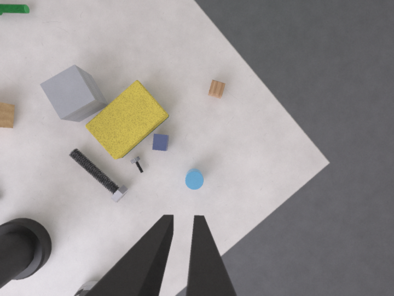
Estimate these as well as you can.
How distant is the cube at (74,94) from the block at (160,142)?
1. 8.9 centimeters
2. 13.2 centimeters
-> 2.
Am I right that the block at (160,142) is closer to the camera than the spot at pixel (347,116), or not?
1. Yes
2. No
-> 1.
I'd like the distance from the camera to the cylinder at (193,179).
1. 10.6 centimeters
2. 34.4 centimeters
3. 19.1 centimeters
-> 2.
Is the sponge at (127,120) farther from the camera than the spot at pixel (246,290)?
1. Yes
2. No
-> 2.
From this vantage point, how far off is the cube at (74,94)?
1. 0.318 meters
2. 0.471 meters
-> 1.
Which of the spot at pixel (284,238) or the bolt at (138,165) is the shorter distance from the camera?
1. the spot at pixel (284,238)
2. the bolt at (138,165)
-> 2.
